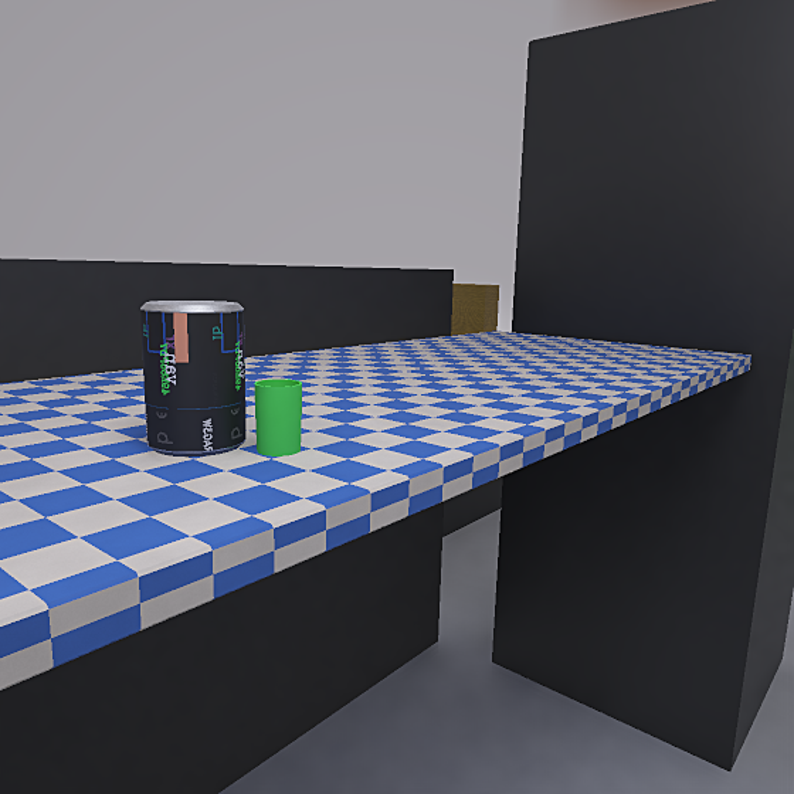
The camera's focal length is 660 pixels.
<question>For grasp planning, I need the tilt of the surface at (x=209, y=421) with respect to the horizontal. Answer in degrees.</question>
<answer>Approx. 90 degrees</answer>
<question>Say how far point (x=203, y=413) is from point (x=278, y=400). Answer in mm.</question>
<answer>Approx. 54 millimetres</answer>
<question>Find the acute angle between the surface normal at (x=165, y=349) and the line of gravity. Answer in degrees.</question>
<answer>Approx. 90 degrees</answer>
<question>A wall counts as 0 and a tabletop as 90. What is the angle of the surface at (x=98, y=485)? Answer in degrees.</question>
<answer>Approx. 90 degrees</answer>
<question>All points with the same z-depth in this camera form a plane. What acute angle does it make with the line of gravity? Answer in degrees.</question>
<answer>Approx. 11 degrees</answer>
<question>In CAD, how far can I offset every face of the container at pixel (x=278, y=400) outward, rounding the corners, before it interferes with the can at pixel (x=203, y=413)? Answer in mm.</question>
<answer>Approx. 11 millimetres</answer>
